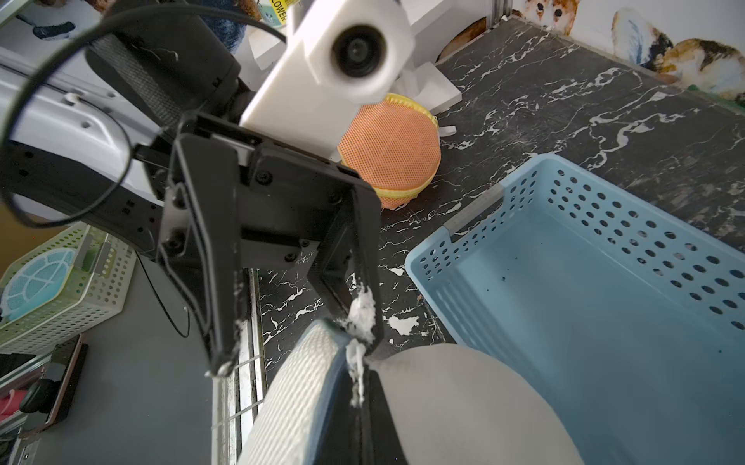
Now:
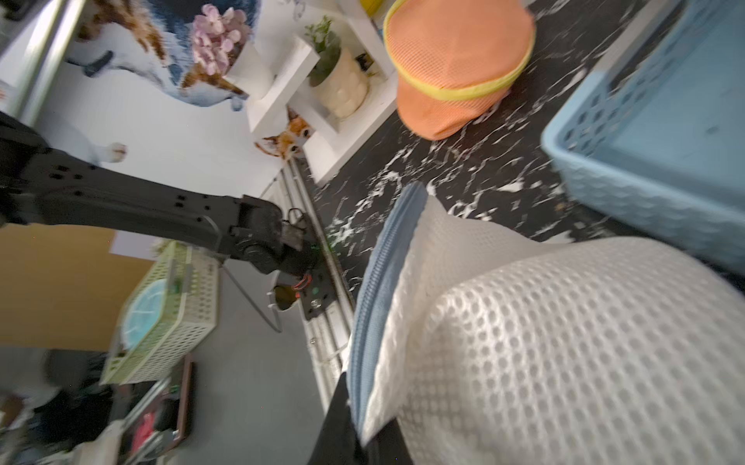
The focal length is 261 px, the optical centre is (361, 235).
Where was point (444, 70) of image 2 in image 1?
[371, 170]
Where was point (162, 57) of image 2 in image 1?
hidden
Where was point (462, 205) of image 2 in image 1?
hidden
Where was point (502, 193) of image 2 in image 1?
[390, 273]
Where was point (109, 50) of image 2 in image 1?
[70, 22]
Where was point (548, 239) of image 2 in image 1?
[406, 318]
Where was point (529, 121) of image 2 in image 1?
[422, 225]
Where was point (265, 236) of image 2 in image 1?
[193, 253]
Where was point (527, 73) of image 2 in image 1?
[432, 187]
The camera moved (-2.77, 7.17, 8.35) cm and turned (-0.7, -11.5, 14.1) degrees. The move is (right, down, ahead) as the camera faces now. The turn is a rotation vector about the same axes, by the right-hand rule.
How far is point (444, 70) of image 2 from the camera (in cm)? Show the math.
Same point in image 1: (371, 170)
Lens distortion: small, but non-square pixels can throw off triangulation
Depth by eye: about 29.9 cm
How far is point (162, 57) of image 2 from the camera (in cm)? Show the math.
Same point in image 1: hidden, so can't triangulate
Depth by eye: about 46.6 cm
